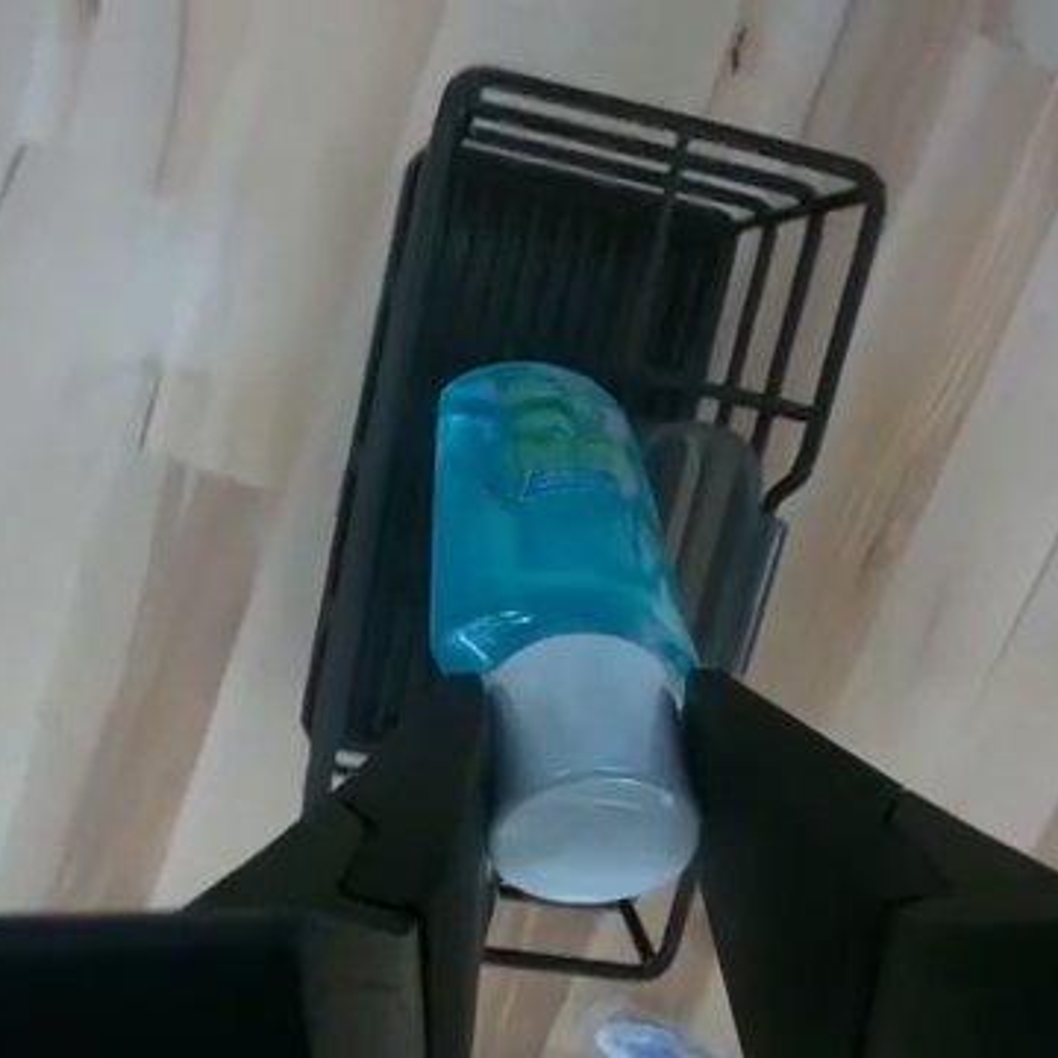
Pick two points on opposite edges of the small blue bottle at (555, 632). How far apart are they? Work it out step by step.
Real span: about 3.0 cm
Endpoints: (439, 664), (674, 601)
Span in pixels = sqrt((674 - 439)^2 + (664 - 601)^2) = 243 px
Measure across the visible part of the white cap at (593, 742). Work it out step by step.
Real span: about 2.8 cm
Endpoints: (593, 636), (593, 903)
Span in pixels = 903 - 636 = 267 px
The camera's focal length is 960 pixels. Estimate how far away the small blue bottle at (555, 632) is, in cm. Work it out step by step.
Depth = focal length * real span / span in pixels = 960 * 3.0 / 243 = 11.9 cm
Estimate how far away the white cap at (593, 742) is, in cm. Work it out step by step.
Depth = focal length * real span / span in pixels = 960 * 2.8 / 267 = 10.1 cm
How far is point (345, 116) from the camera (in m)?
0.235
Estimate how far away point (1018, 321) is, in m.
0.268
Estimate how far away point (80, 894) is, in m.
0.272
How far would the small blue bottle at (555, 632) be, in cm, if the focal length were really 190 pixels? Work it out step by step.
Depth = focal length * real span / span in pixels = 190 * 3.0 / 243 = 2.3 cm
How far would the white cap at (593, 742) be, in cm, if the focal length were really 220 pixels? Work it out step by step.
Depth = focal length * real span / span in pixels = 220 * 2.8 / 267 = 2.3 cm
